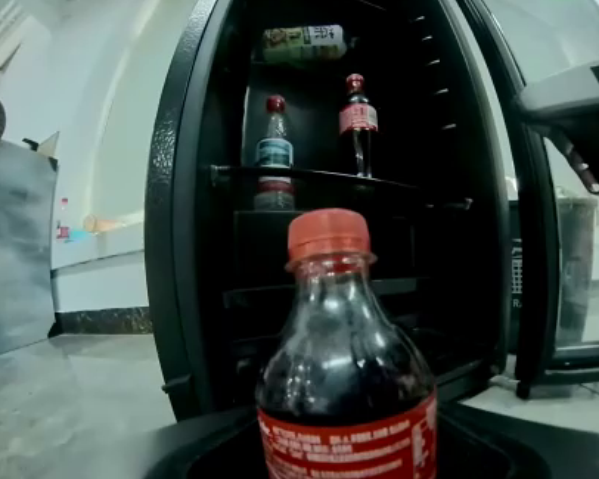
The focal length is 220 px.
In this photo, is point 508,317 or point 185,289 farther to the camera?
point 508,317

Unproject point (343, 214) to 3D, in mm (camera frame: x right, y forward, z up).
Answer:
(14, 75, 9)

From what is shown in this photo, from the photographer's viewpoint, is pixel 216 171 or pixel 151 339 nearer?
pixel 216 171

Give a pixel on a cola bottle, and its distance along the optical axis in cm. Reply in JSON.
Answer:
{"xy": [356, 117], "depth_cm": 33.4}

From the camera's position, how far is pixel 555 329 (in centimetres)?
13.1

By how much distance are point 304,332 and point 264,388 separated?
22 millimetres

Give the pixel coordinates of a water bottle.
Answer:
(275,134)

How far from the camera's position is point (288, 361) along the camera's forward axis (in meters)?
0.06

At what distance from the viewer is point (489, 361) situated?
0.18m

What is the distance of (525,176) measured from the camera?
17.3 cm

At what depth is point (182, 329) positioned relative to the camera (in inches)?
5.21

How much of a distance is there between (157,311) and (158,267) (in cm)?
2.8

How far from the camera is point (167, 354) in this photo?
0.13 m

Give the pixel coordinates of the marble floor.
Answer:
[12, 429]

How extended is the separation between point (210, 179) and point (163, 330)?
124 millimetres

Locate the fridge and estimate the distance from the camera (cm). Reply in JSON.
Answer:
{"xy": [198, 210], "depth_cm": 15.8}

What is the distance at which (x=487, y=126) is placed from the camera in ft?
0.78

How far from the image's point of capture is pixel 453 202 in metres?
0.28

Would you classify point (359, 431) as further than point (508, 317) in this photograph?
No

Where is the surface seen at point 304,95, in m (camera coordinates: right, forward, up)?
(0.000, 0.512, 0.343)

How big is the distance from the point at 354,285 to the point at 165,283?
0.406 feet
